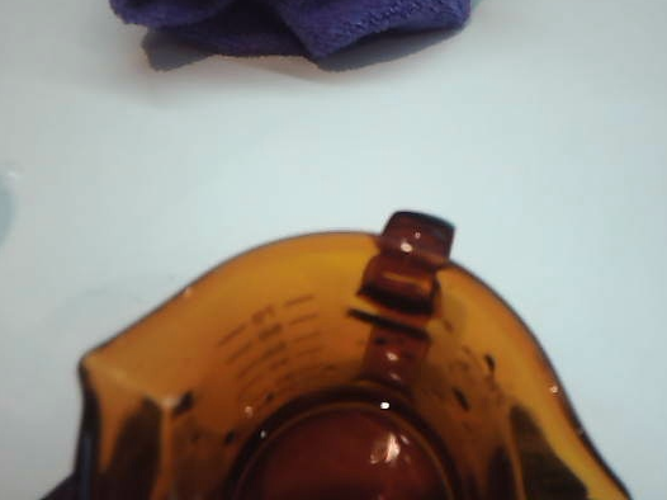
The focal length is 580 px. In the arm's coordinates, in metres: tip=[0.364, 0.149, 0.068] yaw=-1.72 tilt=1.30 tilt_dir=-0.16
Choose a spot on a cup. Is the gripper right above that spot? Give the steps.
Cup: at (344, 399)
Where the gripper would land: (336, 473)
Offset right in the image ~ 0.001 m
Offset up in the image ~ 0.015 m
Image right, in the arm's axes = (cos(yaw), sin(yaw)) = (cos(-1.72), sin(-1.72)) = (-0.149, -0.989)
Image up, in the arm's axes = (-sin(yaw), cos(yaw)) = (0.989, -0.149)
Move = offset right * image right + offset up * image up = 0.001 * (-0.149, -0.989) + 0.015 * (0.989, -0.149) = (0.015, -0.003) m
Target = tip + move = (0.364, 0.149) + (0.015, -0.003) = (0.379, 0.146) m
Distance to move = sqrt(0.015**2 + (-0.003)**2) = 0.015 m
Lined up (within 0.02 m)? 0.015 < 0.02, so yes
